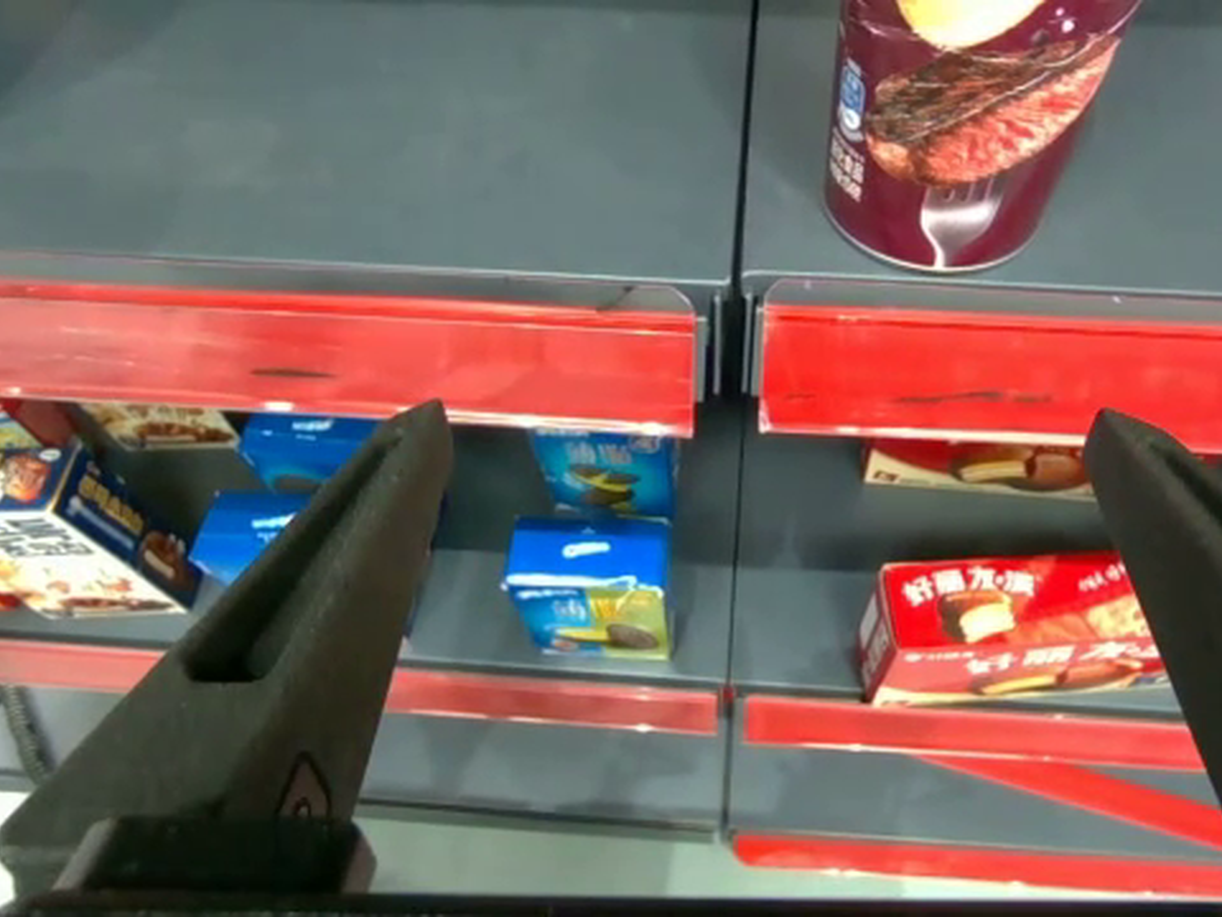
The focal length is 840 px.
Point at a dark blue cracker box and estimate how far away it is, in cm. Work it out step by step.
Position in the image: (584, 576)
Edges: (505, 586), (665, 590)
Size in the image = sqrt((665 - 505)^2 + (590 - 586)^2) = 160 px
Real size ≈ 9.3 cm
Distance from the camera = focal length * real size / size in the image = 840 * 9.3 / 160 = 48.8 cm
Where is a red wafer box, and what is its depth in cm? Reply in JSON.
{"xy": [986, 627], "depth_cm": 47.6}
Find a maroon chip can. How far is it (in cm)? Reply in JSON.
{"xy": [968, 75], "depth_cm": 18.4}
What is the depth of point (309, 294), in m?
0.250
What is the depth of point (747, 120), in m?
0.273
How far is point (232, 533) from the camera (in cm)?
47.2
